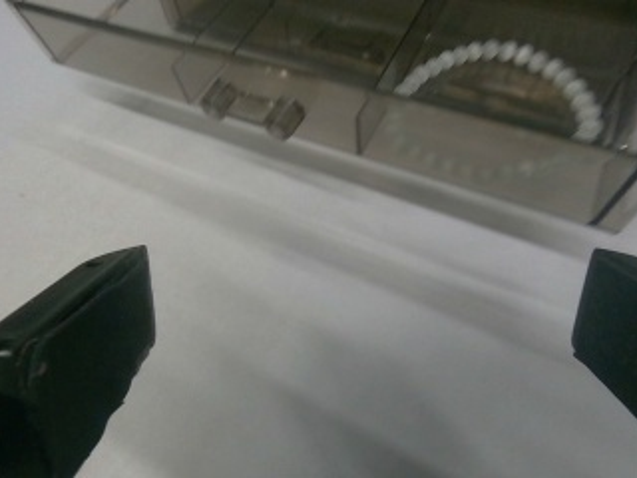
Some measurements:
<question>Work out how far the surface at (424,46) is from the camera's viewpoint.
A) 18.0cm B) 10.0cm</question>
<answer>A)</answer>
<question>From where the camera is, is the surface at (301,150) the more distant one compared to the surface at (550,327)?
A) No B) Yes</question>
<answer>B)</answer>
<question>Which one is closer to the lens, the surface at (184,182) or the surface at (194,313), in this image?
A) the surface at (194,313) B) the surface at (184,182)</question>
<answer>A)</answer>
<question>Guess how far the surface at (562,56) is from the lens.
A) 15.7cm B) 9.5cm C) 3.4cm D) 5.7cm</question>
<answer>A)</answer>
